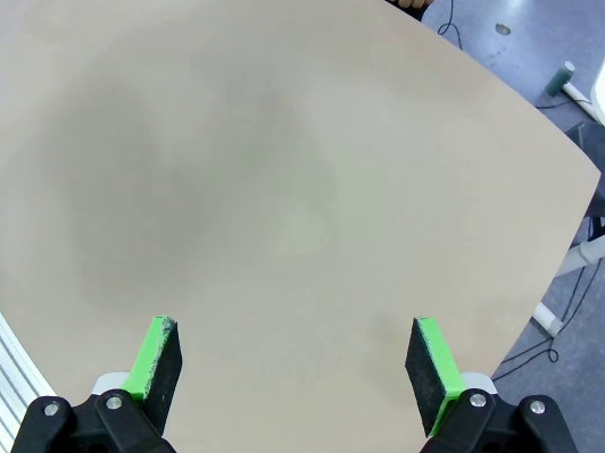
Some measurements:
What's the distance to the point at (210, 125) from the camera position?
420mm

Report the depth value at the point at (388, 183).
404mm

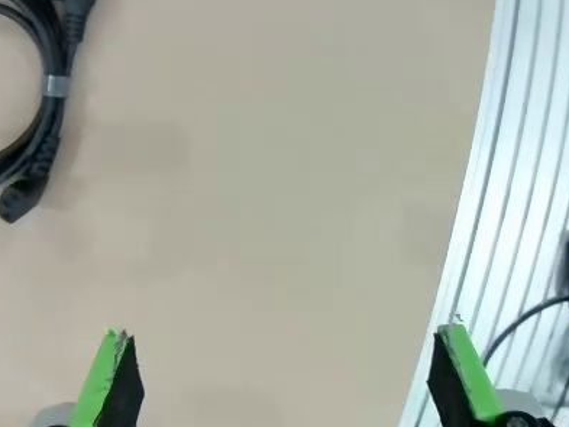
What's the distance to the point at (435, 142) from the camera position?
350mm

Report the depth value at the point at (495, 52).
495mm

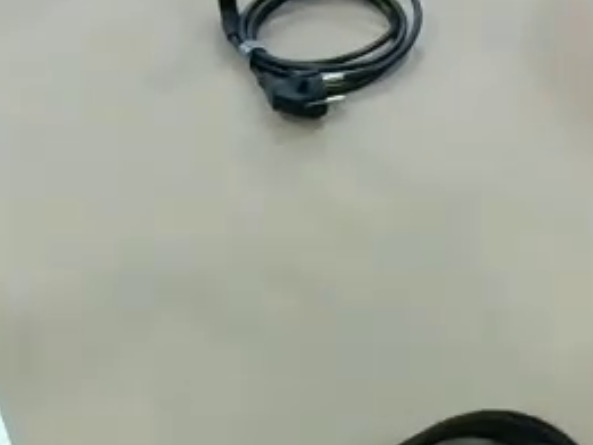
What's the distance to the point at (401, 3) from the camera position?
717mm

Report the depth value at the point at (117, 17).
738mm

